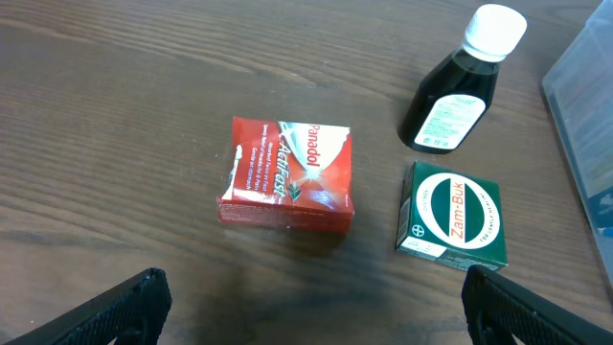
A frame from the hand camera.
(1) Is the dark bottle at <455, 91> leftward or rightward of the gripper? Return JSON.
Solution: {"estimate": "right"}
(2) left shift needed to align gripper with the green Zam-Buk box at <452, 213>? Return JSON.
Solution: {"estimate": false}
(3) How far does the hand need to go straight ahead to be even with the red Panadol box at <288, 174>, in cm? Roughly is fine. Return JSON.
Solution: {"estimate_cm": 11}
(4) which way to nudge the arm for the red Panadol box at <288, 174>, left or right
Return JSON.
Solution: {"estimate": "left"}
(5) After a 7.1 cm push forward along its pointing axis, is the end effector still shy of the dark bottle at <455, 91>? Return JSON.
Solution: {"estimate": true}
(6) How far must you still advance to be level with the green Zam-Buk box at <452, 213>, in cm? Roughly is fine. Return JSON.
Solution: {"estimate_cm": 10}
